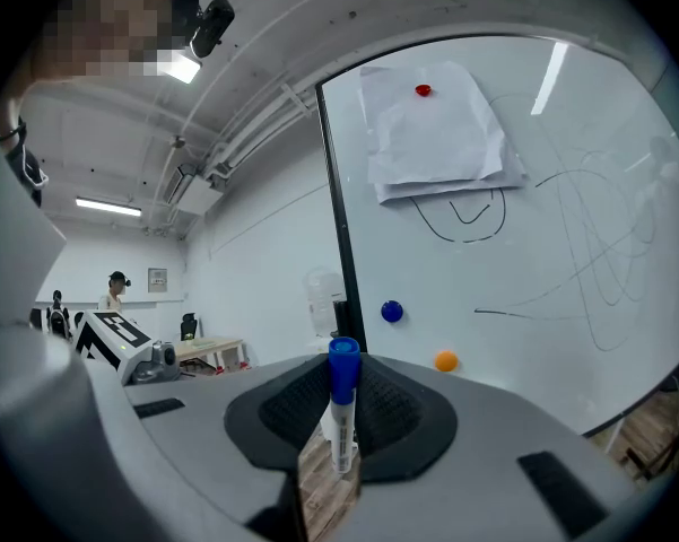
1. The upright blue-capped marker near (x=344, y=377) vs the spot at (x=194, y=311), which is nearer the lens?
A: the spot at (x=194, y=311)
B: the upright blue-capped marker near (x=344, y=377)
B: the upright blue-capped marker near (x=344, y=377)
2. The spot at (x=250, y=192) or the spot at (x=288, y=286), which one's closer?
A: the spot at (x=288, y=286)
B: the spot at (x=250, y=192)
A: the spot at (x=288, y=286)
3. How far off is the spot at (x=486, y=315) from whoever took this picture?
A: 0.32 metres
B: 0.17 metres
B: 0.17 metres
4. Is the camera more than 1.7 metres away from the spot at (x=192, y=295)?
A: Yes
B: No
A: Yes
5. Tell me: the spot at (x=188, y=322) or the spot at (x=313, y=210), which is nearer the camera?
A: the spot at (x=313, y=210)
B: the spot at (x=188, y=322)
A: the spot at (x=313, y=210)
